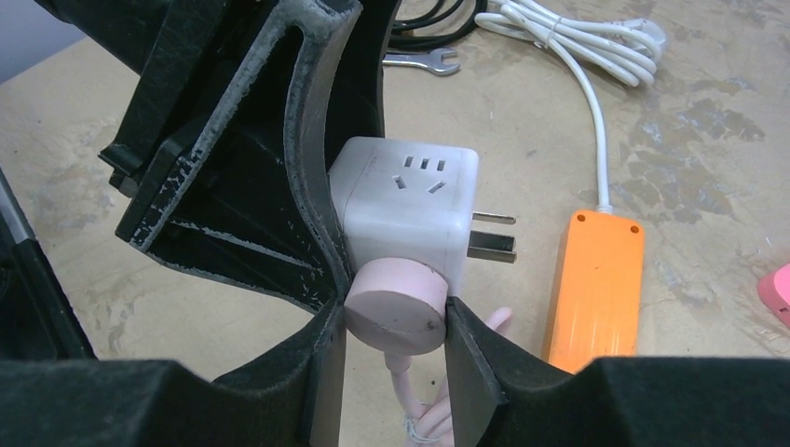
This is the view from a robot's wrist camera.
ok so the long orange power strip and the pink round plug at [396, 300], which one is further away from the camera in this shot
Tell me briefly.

The long orange power strip, by depth.

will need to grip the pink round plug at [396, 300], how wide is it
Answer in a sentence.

It measures about 3.2 cm.

